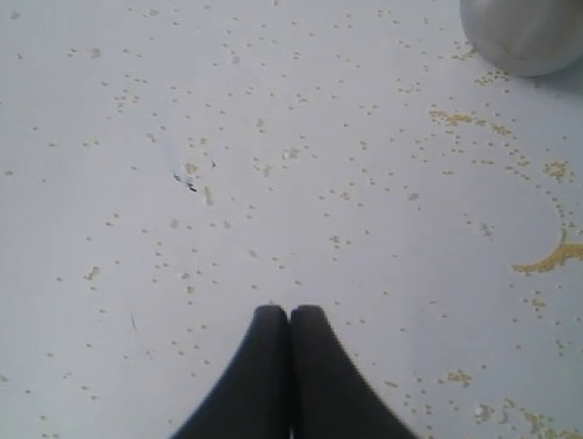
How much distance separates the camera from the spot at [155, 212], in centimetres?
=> Somewhere near 29 cm.
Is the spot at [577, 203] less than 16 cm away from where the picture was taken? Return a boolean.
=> false
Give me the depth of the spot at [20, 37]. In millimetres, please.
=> Close to 312 mm.
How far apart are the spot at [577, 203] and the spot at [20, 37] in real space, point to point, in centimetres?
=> Best guess: 29 cm.
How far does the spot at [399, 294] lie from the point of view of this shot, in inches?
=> Its depth is about 11 in.
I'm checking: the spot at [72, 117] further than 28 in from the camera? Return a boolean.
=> false
